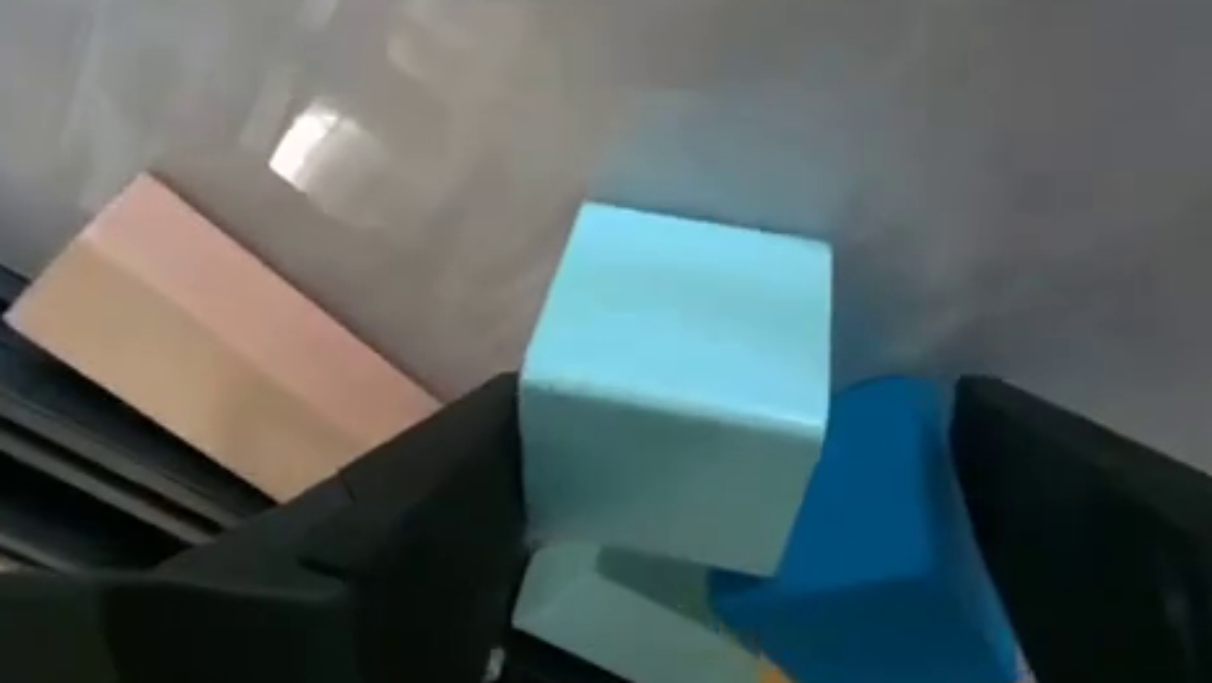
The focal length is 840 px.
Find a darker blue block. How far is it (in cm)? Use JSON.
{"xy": [883, 525], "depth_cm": 9.6}
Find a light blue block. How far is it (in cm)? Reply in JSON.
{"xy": [676, 383], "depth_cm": 8.0}
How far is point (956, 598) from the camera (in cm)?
9.1
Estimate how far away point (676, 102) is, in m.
0.094
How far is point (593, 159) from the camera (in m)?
0.101
